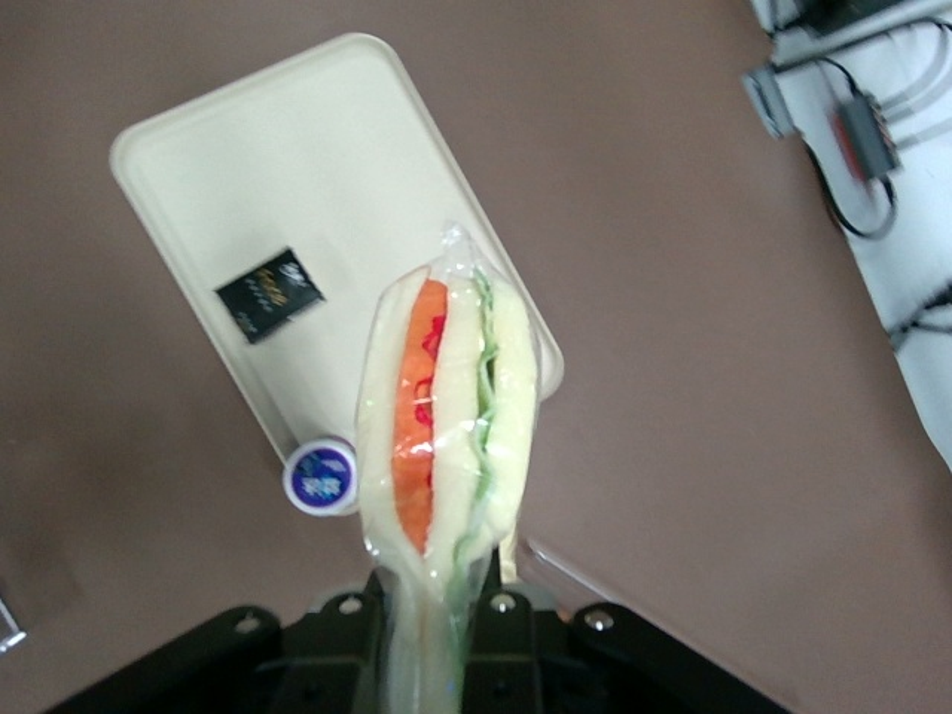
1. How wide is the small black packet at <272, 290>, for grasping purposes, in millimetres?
70 millimetres
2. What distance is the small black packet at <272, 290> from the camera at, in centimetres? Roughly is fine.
48 centimetres
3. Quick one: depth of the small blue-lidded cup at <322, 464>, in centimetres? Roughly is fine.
43 centimetres
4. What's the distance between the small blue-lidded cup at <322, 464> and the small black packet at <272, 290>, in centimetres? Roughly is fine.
16 centimetres
